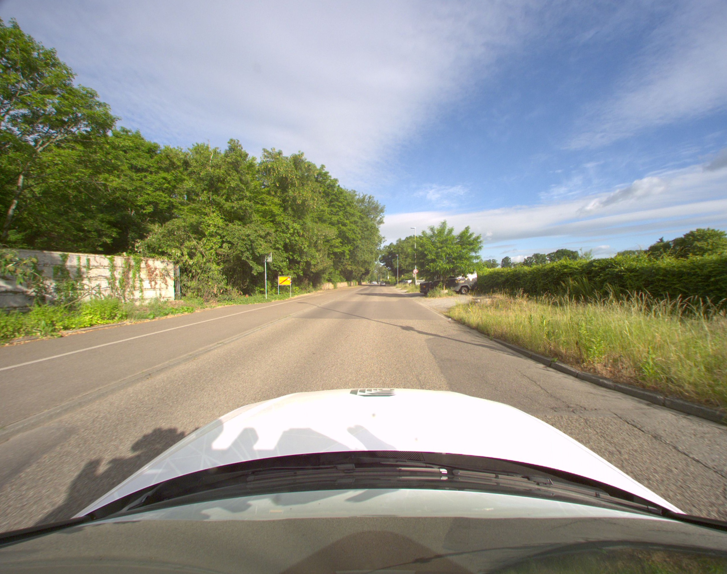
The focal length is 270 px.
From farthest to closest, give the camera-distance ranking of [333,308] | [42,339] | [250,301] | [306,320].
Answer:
[250,301]
[333,308]
[306,320]
[42,339]

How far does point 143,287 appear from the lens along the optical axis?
1512 centimetres

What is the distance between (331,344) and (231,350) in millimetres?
2205

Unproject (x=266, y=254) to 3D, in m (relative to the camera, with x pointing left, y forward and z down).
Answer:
(6.62, 17.53, -1.97)

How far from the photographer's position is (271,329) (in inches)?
334

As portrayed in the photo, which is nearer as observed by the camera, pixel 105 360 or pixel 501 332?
pixel 105 360

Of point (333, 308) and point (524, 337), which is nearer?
point (524, 337)

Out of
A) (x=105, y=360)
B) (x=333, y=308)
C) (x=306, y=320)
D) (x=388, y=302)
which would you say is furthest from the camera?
(x=388, y=302)

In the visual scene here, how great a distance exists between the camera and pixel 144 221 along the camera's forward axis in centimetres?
2717

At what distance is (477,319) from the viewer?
8.65 meters

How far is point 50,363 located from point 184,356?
207 cm

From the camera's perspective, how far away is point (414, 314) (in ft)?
39.8

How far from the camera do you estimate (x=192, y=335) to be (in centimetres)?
720

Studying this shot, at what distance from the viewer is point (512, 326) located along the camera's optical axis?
6.61 metres

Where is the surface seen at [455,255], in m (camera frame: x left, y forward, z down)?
(-6.98, 21.81, -2.38)

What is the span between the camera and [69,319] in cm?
775

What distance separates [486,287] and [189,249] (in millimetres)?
24437

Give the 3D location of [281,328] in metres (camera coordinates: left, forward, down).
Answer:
(2.75, 8.63, 1.34)

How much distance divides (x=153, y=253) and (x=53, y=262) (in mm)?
6642

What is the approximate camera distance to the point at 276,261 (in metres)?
21.6

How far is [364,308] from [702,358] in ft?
37.5

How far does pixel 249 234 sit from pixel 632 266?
709 inches
